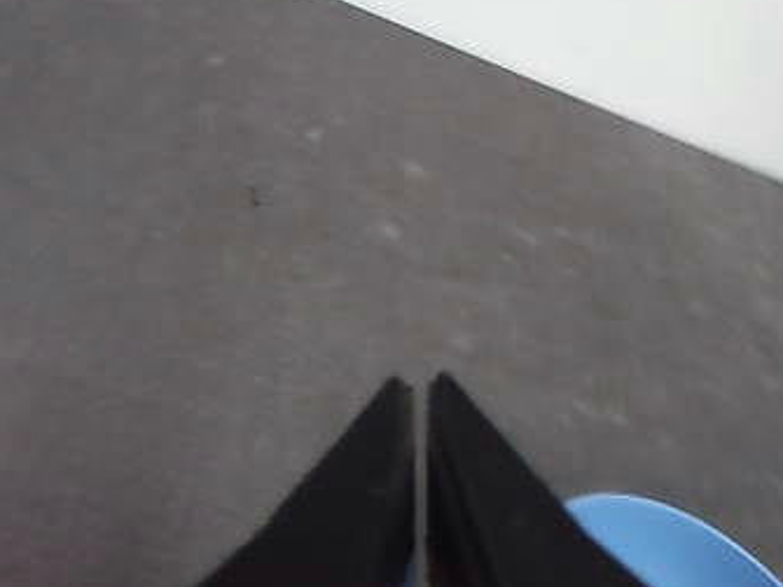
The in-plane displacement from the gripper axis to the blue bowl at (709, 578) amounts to 4.2 inches right and 8.6 inches down.
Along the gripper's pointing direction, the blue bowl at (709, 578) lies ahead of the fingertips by 8.4 inches.
